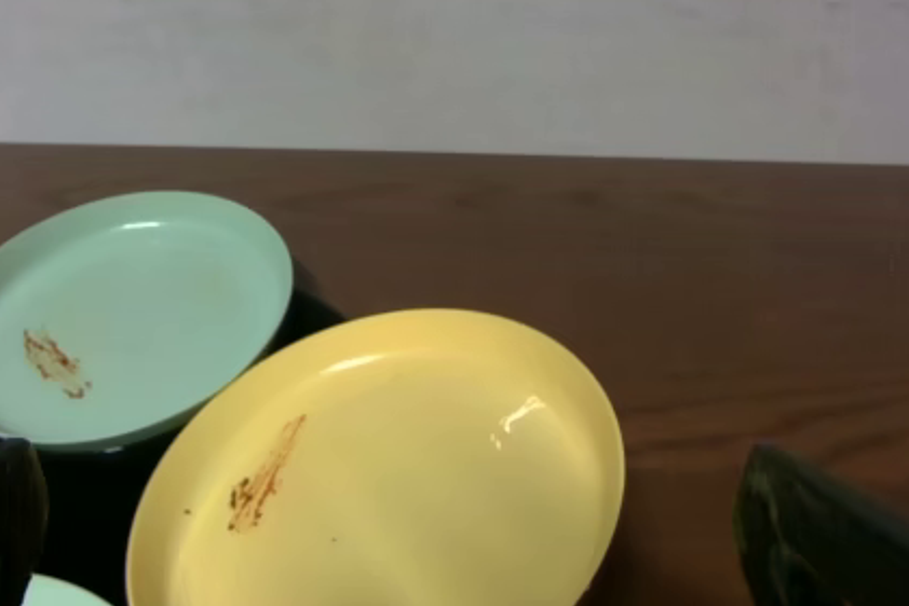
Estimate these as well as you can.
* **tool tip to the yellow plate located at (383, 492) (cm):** 19.1
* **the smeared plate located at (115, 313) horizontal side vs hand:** left
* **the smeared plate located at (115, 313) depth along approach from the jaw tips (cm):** 27.6
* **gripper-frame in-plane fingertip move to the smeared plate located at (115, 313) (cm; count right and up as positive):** (-15.4, -12.9)
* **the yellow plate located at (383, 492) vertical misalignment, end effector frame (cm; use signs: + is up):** -13.1
